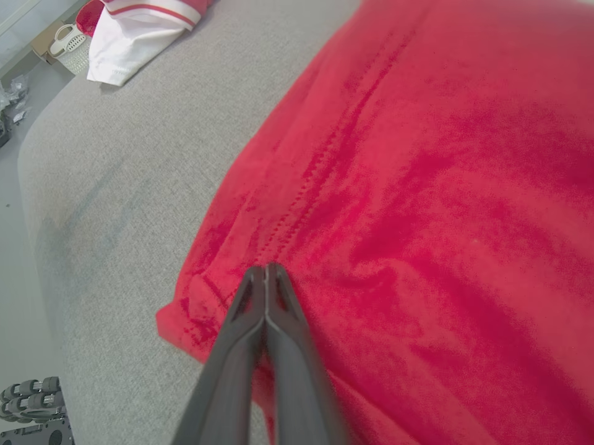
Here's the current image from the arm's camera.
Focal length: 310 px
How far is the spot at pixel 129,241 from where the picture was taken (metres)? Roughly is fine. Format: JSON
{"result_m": 0.18}
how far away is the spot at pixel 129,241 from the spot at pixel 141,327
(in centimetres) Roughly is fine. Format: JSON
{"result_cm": 6}
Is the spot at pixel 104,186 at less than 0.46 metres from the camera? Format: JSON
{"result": true}
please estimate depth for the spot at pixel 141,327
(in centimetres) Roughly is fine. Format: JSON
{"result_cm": 14}
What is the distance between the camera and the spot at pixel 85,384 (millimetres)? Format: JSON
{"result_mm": 143}
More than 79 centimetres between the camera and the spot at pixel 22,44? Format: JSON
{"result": true}
